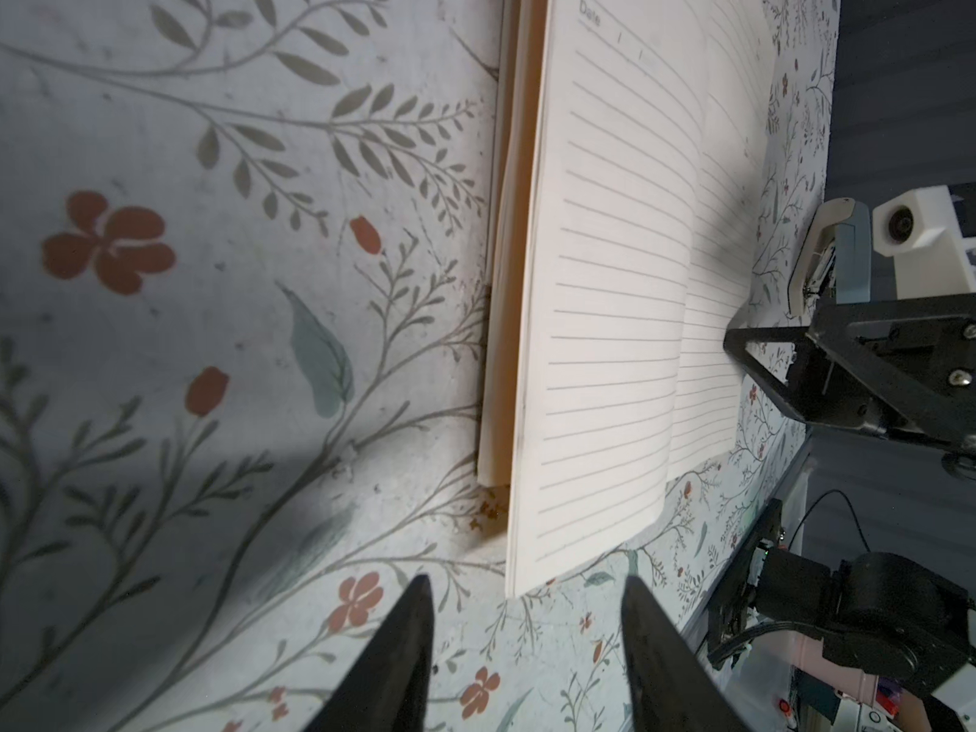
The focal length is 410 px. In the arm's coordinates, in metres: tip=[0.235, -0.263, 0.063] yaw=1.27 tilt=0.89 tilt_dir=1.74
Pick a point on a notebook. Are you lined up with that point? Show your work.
Notebook: at (630, 138)
Where the gripper would land if lowered straight down: (414, 528)
Gap right in the image: about 0.071 m
Gap up in the image: about 0.119 m
Image right, in the arm's axes = (cos(yaw), sin(yaw)) = (cos(1.27), sin(1.27)) = (0.296, 0.955)
Image up, in the arm's axes = (-sin(yaw), cos(yaw)) = (-0.955, 0.296)
Move = gap right * image right + gap up * image up = 0.071 * (0.296, 0.955) + 0.119 * (-0.955, 0.296) = (-0.093, 0.103) m
Goal = tip + move = (0.235, -0.263) + (-0.093, 0.103) = (0.142, -0.160) m
Length of the move = sqrt((-0.093)^2 + 0.103^2) = 0.139 m
Lined up (within 0.02 m)? 0.139 >= 0.02, so no
